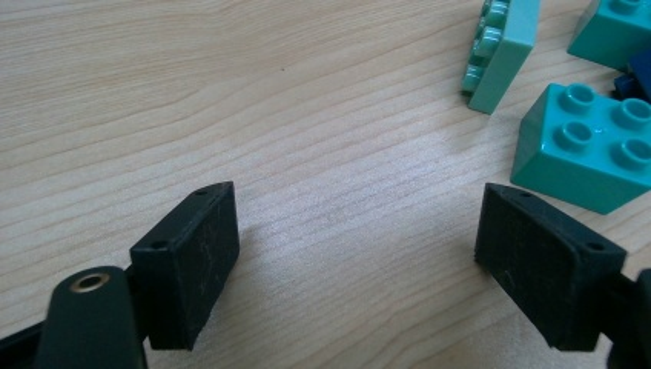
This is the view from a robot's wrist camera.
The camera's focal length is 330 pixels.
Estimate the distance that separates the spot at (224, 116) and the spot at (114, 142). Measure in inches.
1.6 inches
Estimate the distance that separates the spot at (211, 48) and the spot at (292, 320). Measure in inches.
4.7 inches
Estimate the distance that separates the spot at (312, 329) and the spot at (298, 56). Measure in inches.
4.4 inches
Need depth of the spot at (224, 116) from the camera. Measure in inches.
5.1 inches
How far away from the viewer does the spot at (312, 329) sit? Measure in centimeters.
9.3 centimeters
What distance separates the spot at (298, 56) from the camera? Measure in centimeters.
14.6 centimeters
